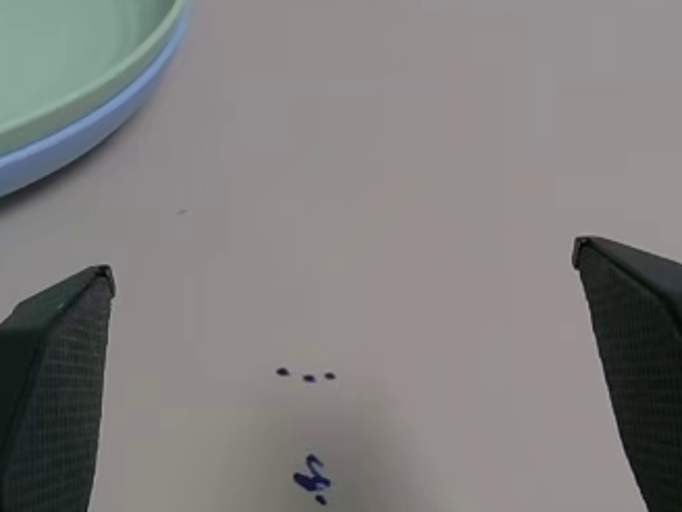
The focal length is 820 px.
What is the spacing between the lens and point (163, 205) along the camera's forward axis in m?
0.235

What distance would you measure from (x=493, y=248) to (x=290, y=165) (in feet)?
0.223

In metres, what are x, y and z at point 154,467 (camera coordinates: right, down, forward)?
(-0.042, 0.047, 0.181)

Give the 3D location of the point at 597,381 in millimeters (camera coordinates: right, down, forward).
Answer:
(69, 34, 225)

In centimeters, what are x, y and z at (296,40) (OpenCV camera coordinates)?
(-1.7, -8.0, 30.3)

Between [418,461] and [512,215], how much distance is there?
98 mm

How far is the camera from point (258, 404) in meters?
0.198

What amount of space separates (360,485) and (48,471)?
10.7cm

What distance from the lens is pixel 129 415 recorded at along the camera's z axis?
18.8cm

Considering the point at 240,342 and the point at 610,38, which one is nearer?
the point at 240,342

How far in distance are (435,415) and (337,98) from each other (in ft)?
0.409

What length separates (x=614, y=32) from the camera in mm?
348

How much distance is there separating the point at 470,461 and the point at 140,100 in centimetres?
13.7

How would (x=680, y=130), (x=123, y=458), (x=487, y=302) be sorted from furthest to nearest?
(x=680, y=130), (x=487, y=302), (x=123, y=458)

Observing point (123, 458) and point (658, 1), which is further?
point (658, 1)

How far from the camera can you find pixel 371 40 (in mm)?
313

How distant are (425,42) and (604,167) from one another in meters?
0.084

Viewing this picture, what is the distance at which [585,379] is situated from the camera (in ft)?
0.738

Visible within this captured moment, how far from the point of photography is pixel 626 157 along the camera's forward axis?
29.5cm

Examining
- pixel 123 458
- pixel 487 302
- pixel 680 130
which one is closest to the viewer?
pixel 123 458

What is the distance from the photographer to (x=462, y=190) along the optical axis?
0.266 m

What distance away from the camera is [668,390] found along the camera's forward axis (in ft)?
0.335

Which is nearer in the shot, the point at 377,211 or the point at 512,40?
the point at 377,211
